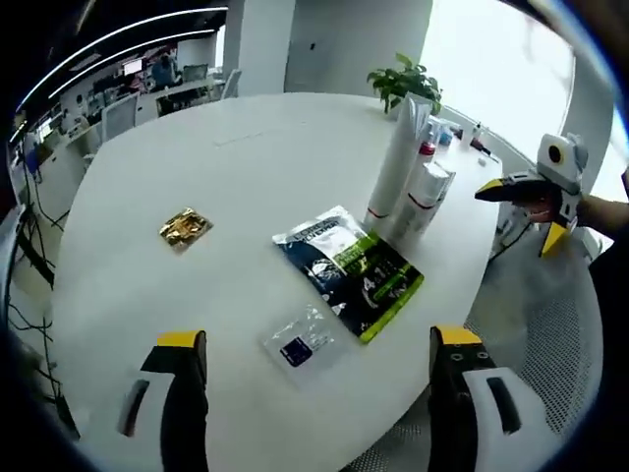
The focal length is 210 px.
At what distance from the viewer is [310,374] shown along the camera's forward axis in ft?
0.505

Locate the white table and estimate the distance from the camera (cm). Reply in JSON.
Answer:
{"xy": [246, 147], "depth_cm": 41.8}

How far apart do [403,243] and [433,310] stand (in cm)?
9.4

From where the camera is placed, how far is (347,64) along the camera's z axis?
7.109 ft

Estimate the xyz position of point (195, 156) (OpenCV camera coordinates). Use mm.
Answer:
(-271, -174, 375)

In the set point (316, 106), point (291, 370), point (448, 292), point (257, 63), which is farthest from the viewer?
point (257, 63)

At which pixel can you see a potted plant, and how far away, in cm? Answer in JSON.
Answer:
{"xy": [403, 81], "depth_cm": 71.0}

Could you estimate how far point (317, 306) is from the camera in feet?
0.660

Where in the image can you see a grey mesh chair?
(550, 324)

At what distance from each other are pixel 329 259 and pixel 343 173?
0.210m

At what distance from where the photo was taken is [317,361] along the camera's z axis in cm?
16.3

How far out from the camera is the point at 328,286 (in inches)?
8.45

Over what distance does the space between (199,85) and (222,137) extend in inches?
88.82

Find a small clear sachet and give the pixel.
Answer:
(300, 346)

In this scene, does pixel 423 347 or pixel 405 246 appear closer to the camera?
pixel 423 347

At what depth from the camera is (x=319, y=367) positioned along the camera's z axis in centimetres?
15.9

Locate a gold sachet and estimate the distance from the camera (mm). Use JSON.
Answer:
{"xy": [185, 228], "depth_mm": 242}

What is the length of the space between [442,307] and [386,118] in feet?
2.993

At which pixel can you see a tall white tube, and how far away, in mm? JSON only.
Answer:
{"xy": [398, 162], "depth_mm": 205}

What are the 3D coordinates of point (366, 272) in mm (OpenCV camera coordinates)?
(55, 42, 233)

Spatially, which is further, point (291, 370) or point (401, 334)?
point (401, 334)

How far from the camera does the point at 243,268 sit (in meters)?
0.218

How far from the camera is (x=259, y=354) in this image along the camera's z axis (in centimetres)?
16.0
